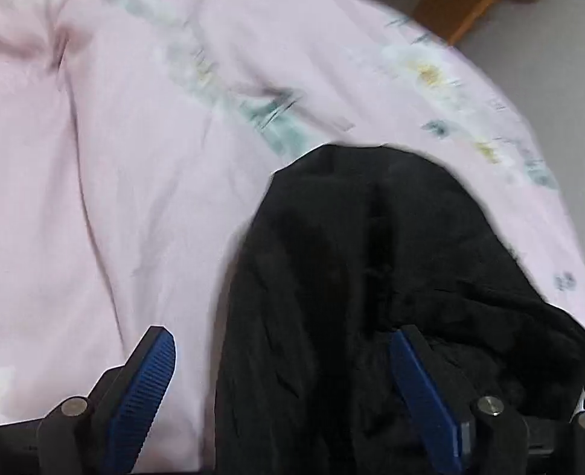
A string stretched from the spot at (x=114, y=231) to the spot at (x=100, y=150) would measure 58 millimeters.
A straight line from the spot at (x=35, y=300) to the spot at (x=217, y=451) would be 129 millimeters long.
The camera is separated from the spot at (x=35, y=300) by 172 millimeters.
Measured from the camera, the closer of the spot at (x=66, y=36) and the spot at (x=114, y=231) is the spot at (x=114, y=231).
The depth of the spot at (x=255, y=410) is 158 millimeters.
